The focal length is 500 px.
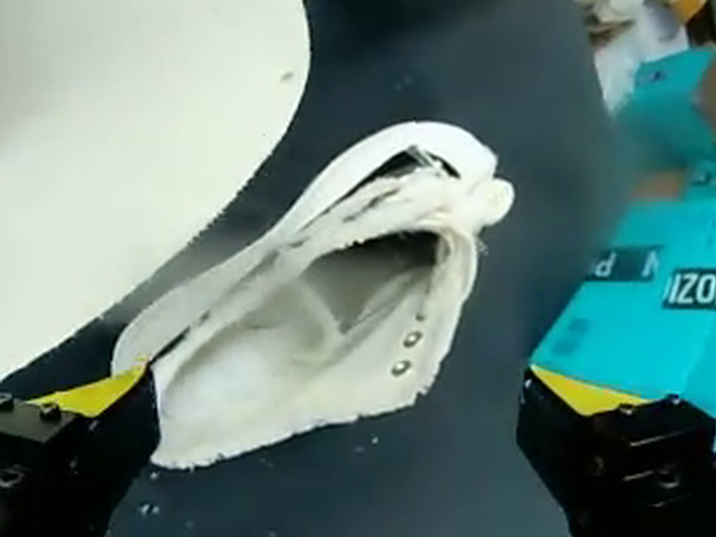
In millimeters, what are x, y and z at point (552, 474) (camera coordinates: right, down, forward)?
(41, 45, 94)

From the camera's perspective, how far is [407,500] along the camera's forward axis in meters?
0.375

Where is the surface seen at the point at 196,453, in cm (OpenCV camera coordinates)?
(-7.6, 9.1, 21.8)

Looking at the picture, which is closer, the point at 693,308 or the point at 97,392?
the point at 97,392

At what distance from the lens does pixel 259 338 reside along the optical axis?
0.834ft

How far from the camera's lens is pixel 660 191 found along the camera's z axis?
1.471 meters

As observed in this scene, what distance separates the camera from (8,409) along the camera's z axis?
6.8 cm

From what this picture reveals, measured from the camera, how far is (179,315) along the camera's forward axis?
222 millimetres

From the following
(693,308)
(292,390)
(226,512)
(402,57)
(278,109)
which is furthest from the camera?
(693,308)

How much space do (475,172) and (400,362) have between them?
0.399ft

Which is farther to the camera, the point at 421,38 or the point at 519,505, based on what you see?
the point at 519,505

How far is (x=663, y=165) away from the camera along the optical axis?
1552mm

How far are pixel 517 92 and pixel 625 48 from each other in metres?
1.573

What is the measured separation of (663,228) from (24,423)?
58.1 centimetres

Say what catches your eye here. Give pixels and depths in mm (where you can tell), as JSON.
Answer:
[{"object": "shoe", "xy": [315, 294], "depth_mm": 273}, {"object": "shoebox", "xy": [672, 266], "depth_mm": 431}, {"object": "insole", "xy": [59, 94]}]

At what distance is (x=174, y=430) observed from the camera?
21.9cm

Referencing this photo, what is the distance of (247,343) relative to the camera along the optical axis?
25.1cm

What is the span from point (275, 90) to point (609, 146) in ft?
1.669
